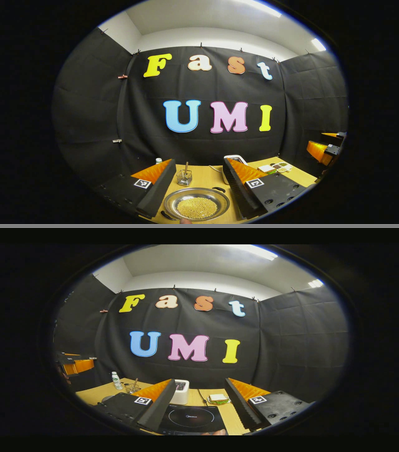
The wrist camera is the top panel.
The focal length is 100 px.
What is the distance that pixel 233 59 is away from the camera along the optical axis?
0.892 meters

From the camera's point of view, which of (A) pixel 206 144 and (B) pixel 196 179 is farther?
(A) pixel 206 144

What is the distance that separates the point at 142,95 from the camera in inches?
33.82

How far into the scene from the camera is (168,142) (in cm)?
85.9

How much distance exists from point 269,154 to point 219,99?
95.6 centimetres

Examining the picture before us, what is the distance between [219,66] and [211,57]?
15.4cm

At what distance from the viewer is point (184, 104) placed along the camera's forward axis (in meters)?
0.868

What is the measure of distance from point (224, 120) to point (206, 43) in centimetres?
103.0

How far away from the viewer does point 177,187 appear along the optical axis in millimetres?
432

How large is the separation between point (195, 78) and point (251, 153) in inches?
40.73

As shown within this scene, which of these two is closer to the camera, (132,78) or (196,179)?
(196,179)

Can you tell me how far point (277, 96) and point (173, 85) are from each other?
1115 mm

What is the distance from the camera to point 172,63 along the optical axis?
869mm

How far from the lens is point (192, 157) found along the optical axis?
34.29 inches

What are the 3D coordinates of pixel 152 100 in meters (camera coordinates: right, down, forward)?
(-0.434, -0.120, 0.863)

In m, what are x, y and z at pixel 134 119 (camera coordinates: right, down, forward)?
(-0.637, 0.079, 0.847)

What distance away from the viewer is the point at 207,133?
87.3cm

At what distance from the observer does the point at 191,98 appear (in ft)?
2.861

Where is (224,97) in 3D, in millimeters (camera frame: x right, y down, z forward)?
(222, -146, 876)

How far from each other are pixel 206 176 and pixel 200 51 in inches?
50.20

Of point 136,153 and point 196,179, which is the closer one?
point 196,179
